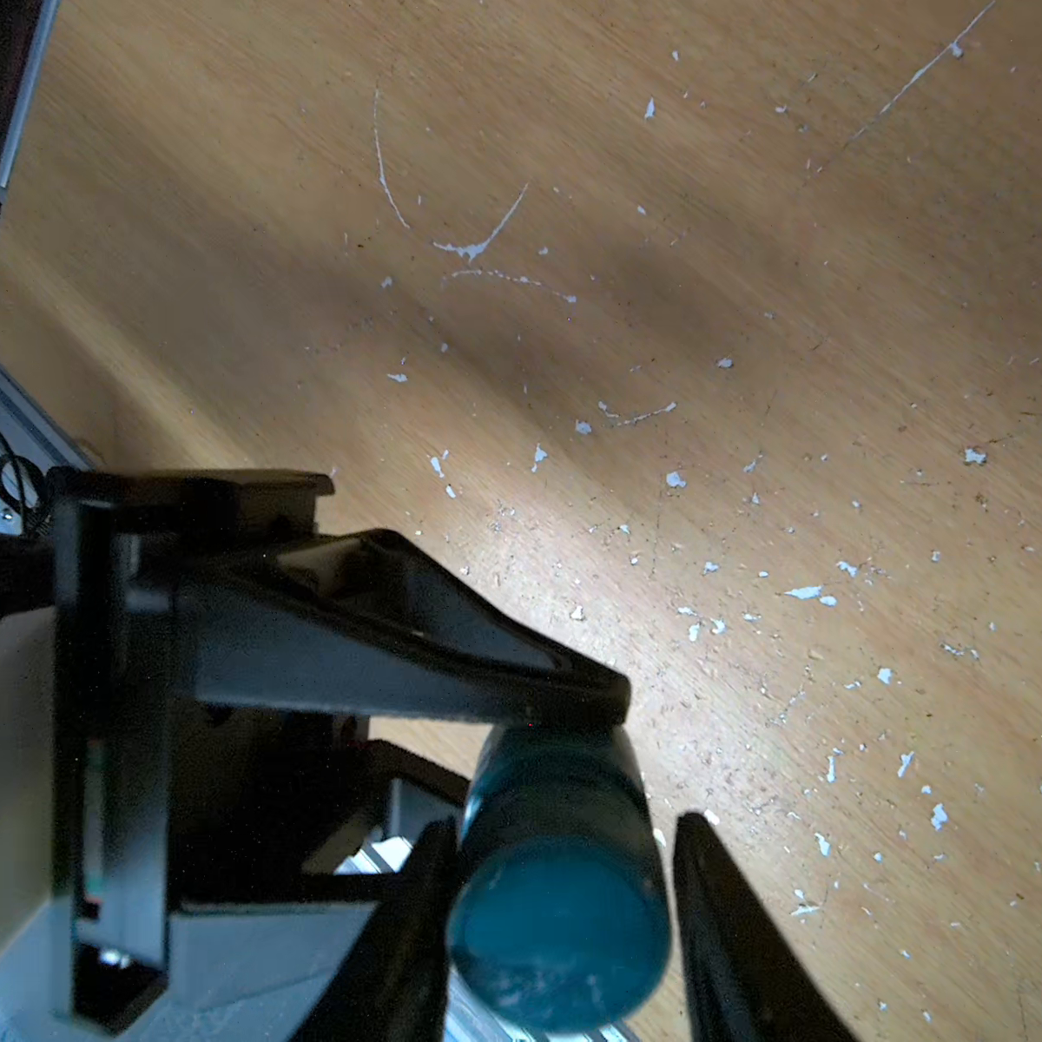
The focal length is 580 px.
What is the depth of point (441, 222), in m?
0.291
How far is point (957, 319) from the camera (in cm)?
22.6
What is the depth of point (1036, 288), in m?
0.217
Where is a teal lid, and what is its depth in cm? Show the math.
Position in the image: (555, 924)
Edge pixels: (449, 934), (669, 934)
Size in the image = 669 - 449 = 220 px
Physical size ≈ 2.9 cm
Depth = focal length · physical size / size in the image = 580 · 2.9 / 220 = 7.6 cm
